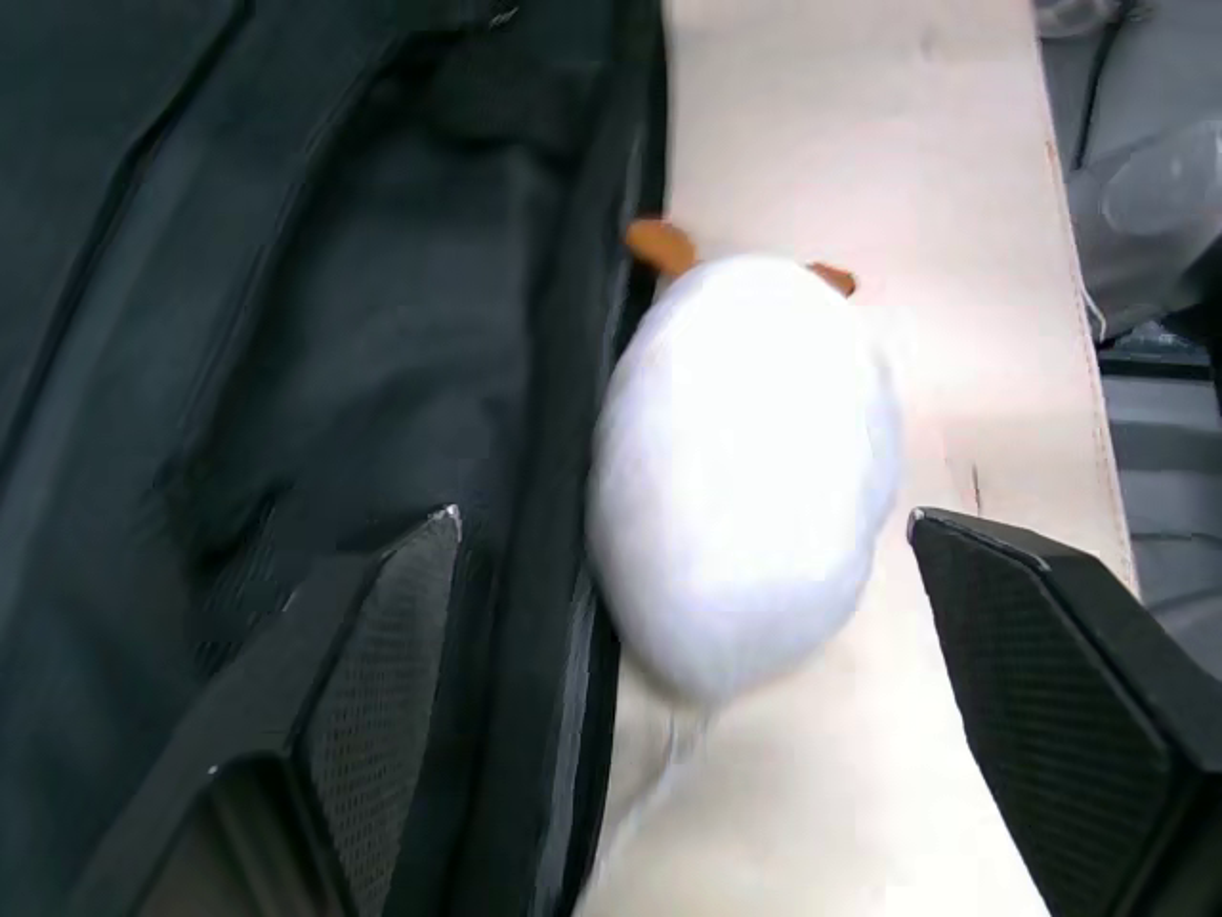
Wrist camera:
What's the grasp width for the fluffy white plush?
5.6 cm.
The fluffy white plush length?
8.7 cm.
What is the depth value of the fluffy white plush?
13.4 cm.
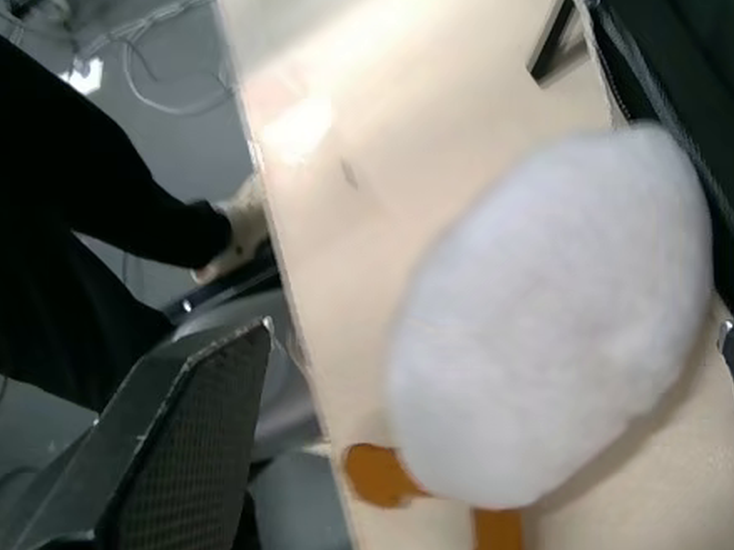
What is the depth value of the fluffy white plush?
12.7 cm.
